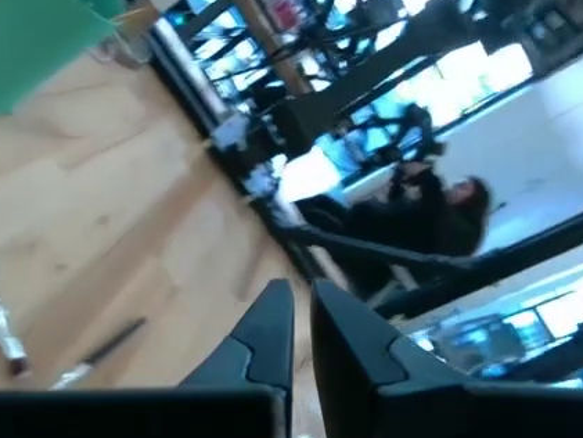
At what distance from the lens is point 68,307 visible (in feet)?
1.062

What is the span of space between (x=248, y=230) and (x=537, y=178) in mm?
4499

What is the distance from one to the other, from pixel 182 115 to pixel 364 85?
0.277 meters

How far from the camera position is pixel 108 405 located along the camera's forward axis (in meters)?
0.039

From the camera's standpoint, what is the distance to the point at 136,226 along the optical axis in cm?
44.4

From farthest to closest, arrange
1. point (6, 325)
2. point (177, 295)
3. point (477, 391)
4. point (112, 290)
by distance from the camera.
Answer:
point (177, 295) > point (112, 290) > point (6, 325) > point (477, 391)

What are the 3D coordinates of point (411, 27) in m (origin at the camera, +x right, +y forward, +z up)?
(0.171, 0.657, 0.275)

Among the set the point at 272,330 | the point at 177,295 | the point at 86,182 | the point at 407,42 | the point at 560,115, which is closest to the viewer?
the point at 272,330

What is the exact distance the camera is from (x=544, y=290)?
14.787 feet

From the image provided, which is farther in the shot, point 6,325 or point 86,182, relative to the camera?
point 86,182

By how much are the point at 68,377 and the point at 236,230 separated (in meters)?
0.367

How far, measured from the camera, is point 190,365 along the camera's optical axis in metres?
0.412

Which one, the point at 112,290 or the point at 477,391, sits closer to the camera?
the point at 477,391

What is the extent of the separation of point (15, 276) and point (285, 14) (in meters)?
2.046

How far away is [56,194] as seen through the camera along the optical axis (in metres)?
0.367

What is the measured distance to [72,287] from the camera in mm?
337

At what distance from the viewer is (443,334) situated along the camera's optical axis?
4.523 m

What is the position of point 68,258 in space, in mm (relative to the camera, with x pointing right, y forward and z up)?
(-179, 347, -32)

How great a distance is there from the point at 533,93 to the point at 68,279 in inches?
189.42

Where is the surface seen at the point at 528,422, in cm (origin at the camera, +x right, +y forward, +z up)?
(2.2, 4.3, -1.9)

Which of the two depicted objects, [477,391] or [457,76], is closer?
[477,391]

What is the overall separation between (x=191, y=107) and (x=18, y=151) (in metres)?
0.367

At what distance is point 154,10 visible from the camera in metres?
0.575
